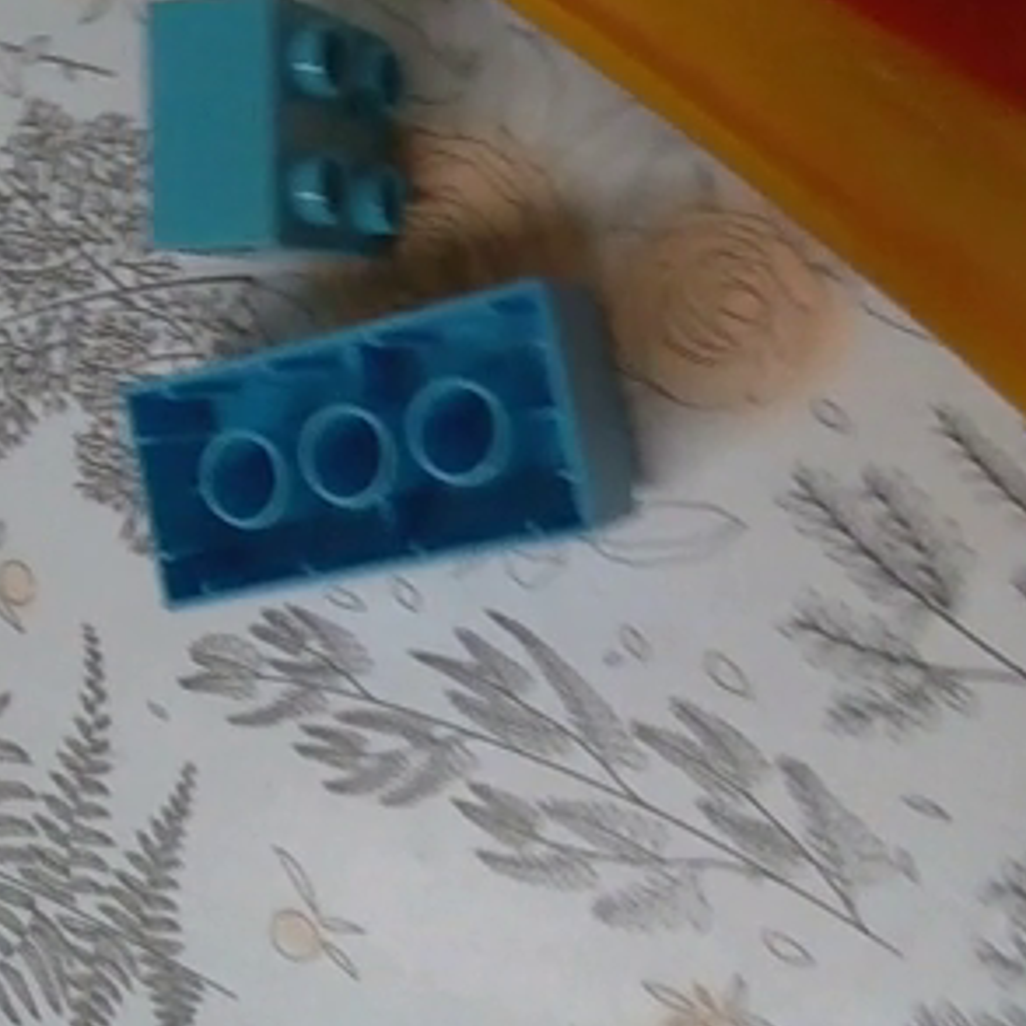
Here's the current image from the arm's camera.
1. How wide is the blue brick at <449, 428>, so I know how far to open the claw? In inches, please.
1in
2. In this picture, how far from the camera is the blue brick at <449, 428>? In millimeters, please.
173mm
